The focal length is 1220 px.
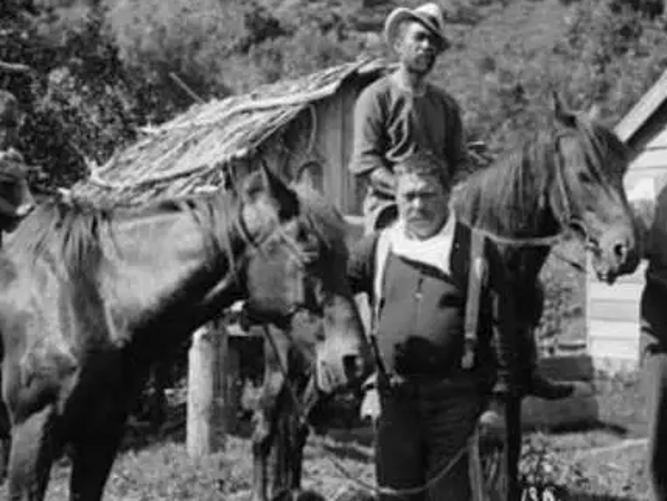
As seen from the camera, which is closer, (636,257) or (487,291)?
(487,291)

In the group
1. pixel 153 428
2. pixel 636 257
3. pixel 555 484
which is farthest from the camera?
pixel 153 428

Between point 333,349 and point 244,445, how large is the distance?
23.8ft

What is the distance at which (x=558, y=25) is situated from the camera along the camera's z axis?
51.4m

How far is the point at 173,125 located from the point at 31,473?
405 inches

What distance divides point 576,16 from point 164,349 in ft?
151

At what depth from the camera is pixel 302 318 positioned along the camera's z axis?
5164 mm

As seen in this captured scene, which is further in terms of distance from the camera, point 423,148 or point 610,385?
point 610,385

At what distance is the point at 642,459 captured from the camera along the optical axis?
1120 centimetres

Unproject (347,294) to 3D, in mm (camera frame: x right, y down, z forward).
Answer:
(58, 186, 5134)

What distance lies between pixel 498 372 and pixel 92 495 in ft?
6.62

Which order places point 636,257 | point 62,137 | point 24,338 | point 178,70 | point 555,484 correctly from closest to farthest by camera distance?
point 24,338
point 636,257
point 555,484
point 62,137
point 178,70

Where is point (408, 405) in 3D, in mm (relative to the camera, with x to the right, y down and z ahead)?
(349, 727, 5785)

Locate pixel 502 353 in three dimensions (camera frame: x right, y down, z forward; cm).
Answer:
(77, 47, 558)

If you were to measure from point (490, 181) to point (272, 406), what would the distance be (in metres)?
2.62

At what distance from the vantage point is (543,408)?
46.1 ft

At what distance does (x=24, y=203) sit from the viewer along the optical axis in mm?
6273

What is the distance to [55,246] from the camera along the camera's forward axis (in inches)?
223

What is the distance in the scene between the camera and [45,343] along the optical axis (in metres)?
5.42

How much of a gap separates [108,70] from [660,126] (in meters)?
8.84

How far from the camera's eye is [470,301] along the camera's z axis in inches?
216

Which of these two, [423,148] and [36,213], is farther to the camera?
[423,148]

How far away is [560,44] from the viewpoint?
1908 inches
